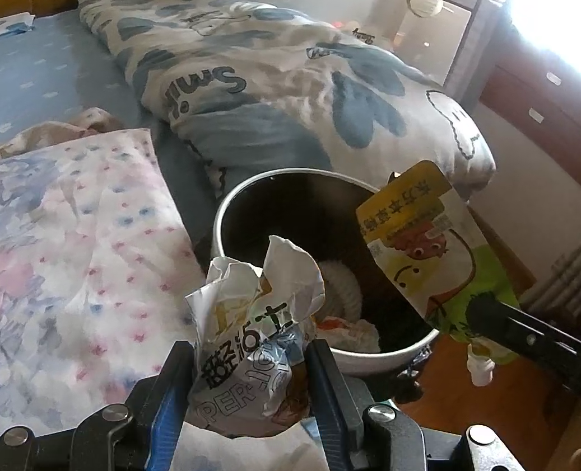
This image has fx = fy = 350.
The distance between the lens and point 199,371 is 4 inches.
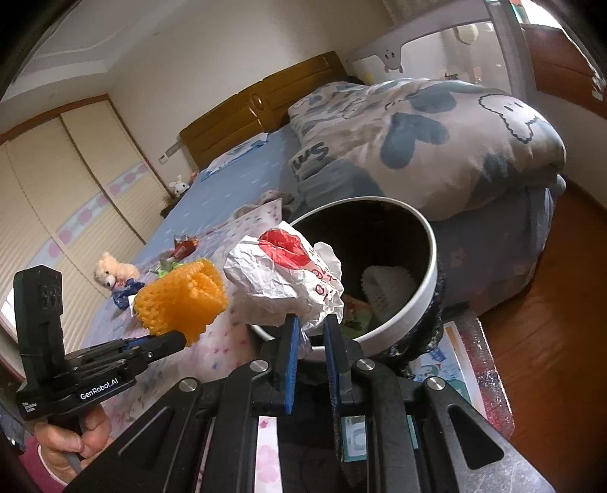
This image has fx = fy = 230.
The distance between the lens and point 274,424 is 6 inches.
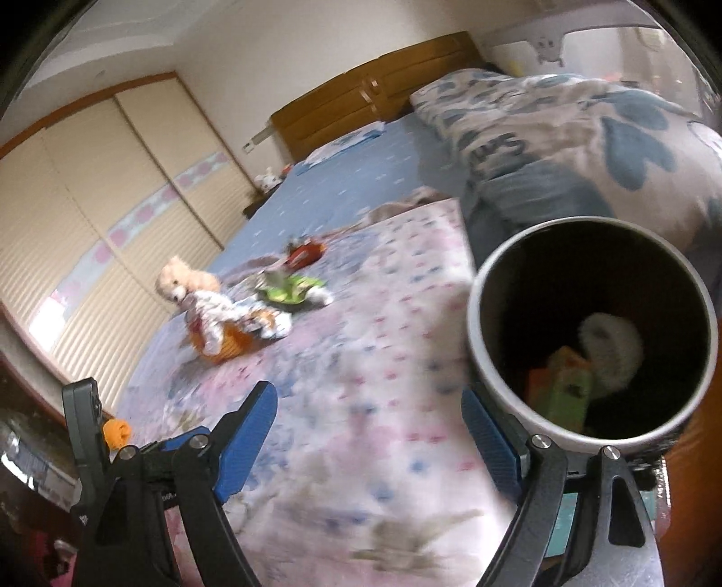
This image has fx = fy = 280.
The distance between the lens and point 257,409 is 4 inches.
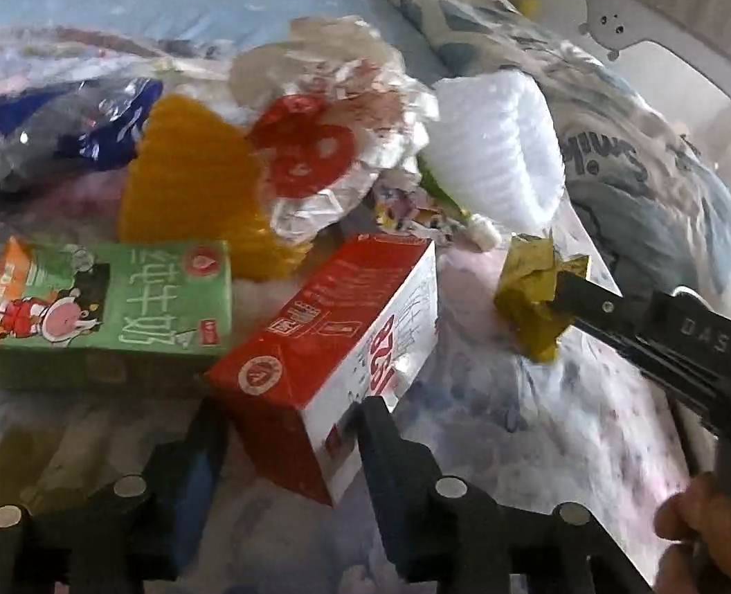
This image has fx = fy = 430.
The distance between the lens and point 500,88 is 6 inches.
